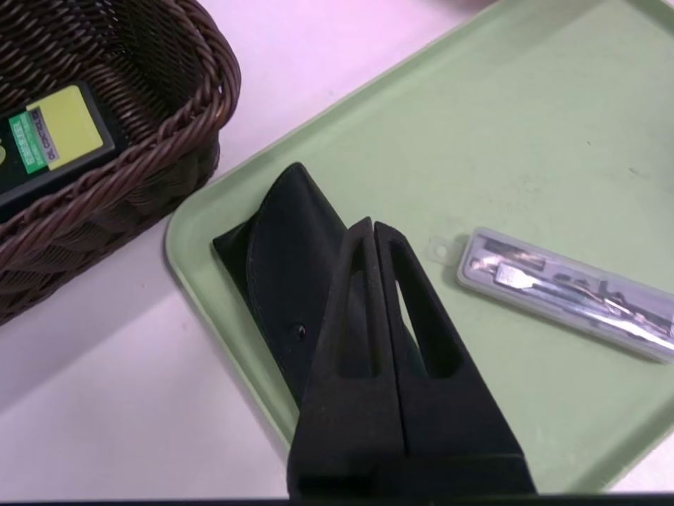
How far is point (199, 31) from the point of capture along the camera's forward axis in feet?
0.711

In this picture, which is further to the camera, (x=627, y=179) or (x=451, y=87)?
(x=451, y=87)

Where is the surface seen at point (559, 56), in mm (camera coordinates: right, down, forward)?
(157, -139, 318)

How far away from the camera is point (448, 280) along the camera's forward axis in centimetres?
27.1

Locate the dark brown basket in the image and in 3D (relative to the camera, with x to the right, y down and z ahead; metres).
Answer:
(100, 204), at (-0.105, -0.022, 0.199)

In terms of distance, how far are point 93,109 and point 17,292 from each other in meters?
0.115

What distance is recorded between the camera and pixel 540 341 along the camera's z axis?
0.844 ft

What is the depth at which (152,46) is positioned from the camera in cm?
28.3

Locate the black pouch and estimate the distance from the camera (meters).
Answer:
(289,280), 0.241 meters

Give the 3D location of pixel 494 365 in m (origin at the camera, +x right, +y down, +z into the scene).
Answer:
(0.088, 0.063, 0.254)

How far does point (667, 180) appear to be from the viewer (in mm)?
284

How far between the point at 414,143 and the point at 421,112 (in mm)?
25

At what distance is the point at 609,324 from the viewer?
25.1 centimetres

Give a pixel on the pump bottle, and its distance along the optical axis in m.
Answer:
(15,159), 0.258 m

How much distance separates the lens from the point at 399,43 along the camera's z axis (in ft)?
1.103

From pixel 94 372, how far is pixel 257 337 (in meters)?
0.099

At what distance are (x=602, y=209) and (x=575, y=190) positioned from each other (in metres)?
0.019

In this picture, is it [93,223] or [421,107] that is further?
[421,107]

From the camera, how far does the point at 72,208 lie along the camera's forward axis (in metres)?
0.195
